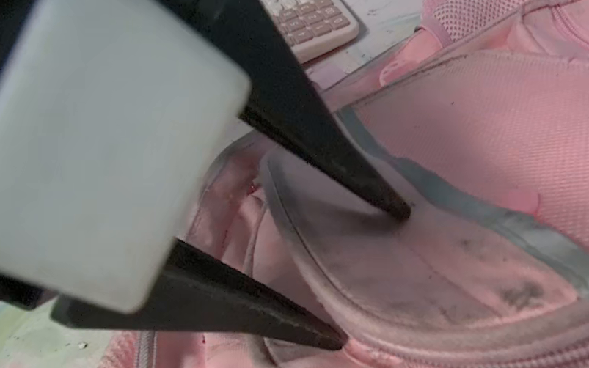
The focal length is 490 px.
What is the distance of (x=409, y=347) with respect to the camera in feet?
0.315

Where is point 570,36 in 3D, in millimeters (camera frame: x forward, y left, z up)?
(292, -164, 81)

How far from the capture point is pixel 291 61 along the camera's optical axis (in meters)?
0.134

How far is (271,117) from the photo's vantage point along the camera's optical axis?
0.132m

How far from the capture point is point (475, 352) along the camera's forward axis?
0.089 meters

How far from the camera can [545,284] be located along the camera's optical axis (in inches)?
3.71

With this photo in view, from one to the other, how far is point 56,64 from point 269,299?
76mm

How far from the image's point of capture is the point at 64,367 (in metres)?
0.341

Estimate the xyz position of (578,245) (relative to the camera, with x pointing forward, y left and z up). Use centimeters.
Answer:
(10.2, -6.4, -1.2)

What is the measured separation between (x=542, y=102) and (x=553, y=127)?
0.062 feet

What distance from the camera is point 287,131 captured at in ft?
0.439

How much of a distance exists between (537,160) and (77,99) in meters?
0.129

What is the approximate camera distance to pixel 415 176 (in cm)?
16.6

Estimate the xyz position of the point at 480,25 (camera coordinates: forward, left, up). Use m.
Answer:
(0.335, -0.125, 0.096)

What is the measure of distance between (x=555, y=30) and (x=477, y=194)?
0.664ft

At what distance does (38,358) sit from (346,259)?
30.7 cm

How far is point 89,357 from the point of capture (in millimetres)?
336
